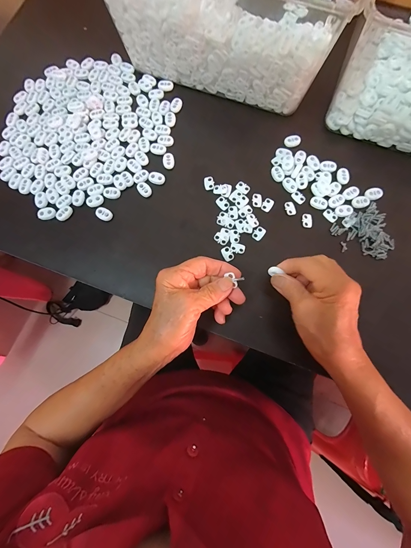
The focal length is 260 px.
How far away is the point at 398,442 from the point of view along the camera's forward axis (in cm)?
22.7

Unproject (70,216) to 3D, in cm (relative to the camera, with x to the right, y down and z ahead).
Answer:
(-18.0, -7.7, 34.1)

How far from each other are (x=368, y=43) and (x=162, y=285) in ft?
1.510

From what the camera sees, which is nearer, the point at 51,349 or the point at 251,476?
the point at 251,476

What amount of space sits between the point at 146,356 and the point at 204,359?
25.35 inches

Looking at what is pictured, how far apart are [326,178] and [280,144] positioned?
8.0 cm

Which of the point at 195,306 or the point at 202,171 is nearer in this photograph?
the point at 195,306

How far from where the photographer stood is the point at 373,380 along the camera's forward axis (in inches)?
9.25

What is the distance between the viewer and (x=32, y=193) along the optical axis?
0.344 metres

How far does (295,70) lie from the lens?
300mm

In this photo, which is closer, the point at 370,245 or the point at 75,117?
the point at 370,245

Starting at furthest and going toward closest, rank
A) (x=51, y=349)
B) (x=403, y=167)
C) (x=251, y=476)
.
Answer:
1. (x=51, y=349)
2. (x=403, y=167)
3. (x=251, y=476)

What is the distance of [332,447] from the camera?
0.618m

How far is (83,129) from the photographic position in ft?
1.190

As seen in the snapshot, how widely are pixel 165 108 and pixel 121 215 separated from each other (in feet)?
0.572

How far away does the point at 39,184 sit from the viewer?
13.59 inches

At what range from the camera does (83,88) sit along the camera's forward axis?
1.247 feet

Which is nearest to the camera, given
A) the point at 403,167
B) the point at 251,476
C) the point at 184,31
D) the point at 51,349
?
the point at 251,476

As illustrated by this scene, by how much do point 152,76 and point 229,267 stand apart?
322mm

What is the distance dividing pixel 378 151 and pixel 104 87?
0.406 metres

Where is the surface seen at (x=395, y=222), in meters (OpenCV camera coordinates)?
(0.250, -0.068, 0.337)

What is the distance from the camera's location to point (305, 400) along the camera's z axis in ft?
1.583

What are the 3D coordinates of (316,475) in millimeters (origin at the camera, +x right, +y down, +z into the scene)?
(357, 651, 825)
